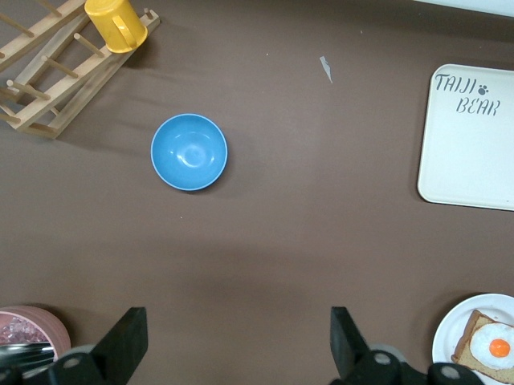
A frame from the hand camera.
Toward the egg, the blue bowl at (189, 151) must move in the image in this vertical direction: down.
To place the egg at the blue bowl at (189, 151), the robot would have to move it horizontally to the left in the image.
